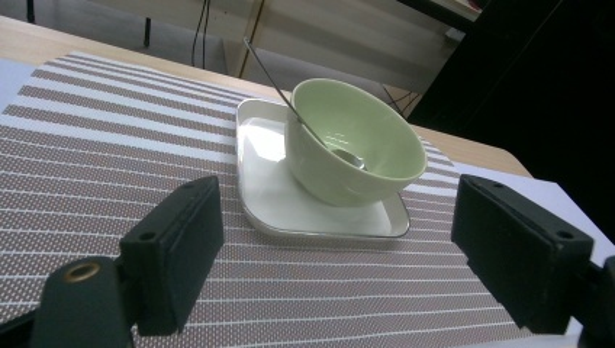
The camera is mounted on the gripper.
How far off is the point at (225,23) from whoever took this picture? roughly 49.7 in
depth from camera for the point at (235,55) roughly 57.9 in
Compared with the point at (540,18), is the point at (306,229) farther from the camera? no
For this image, determine the depth of the point at (26,112). roughly 8.5 in
Estimate the distance from the camera to the point at (84,177). roughly 7.9 in
